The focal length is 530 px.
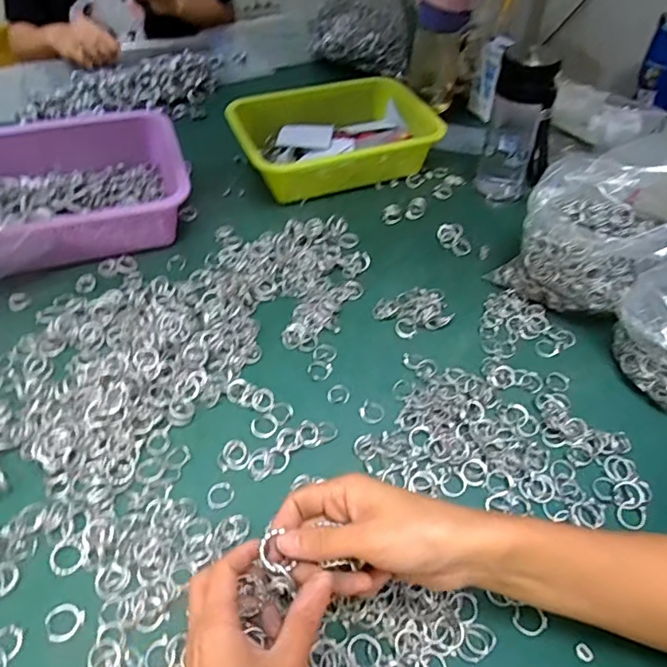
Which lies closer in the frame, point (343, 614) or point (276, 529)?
point (276, 529)

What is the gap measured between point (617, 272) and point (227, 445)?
1.380 ft

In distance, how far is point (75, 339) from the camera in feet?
1.800

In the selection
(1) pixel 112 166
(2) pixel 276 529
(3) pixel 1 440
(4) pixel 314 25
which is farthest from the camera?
(4) pixel 314 25

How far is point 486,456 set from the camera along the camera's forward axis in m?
0.463

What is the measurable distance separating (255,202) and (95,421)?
380 millimetres

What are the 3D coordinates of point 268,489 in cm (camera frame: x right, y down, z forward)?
(-5.5, 13.2, 44.8)

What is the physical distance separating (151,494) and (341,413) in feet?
0.582

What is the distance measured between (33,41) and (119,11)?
172 millimetres

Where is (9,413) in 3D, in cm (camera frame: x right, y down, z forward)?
(-29.7, 7.3, 49.5)

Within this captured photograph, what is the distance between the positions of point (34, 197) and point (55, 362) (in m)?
0.237

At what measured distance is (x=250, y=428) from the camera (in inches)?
19.22

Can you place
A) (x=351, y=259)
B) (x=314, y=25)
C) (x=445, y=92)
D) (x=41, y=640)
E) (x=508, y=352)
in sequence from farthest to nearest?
(x=314, y=25) → (x=445, y=92) → (x=351, y=259) → (x=508, y=352) → (x=41, y=640)

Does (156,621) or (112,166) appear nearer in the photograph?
(156,621)

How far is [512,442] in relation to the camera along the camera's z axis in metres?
0.474

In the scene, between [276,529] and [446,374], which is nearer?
[276,529]

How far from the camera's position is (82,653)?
1.198 feet

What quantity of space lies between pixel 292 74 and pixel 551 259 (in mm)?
694

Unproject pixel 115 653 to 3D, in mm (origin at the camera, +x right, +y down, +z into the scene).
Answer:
(-148, 218, 360)

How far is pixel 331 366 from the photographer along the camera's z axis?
0.537m

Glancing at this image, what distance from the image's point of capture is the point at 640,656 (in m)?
0.346

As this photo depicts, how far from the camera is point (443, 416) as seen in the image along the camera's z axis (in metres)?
0.490

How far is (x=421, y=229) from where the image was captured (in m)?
0.693
